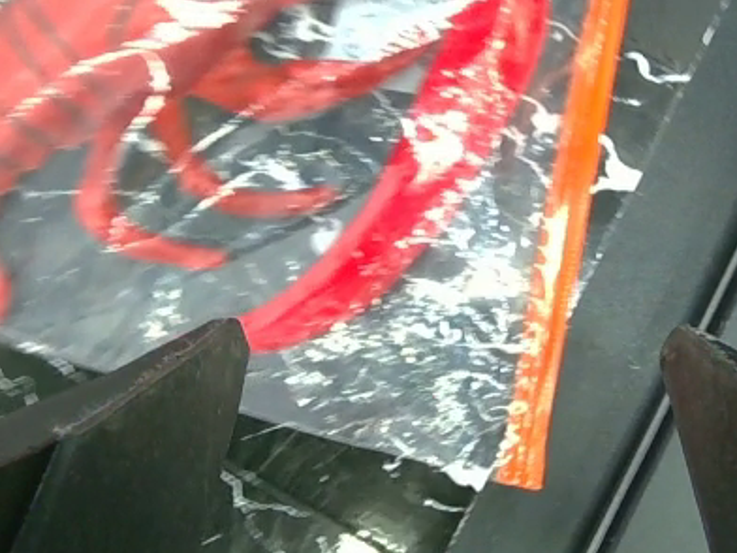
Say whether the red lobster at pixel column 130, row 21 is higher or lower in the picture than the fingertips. higher
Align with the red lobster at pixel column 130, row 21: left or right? left
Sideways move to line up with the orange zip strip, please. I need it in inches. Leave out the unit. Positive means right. +1.7
